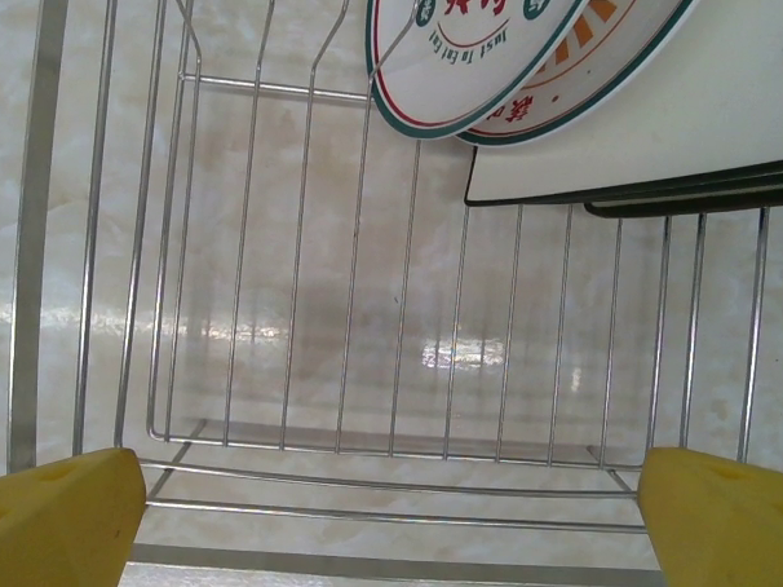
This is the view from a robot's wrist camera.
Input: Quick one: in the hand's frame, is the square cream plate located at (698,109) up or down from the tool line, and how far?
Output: 5 centimetres up.
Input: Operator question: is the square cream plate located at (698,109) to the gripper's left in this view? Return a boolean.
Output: False
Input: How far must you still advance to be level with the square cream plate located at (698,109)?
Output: About 12 centimetres.
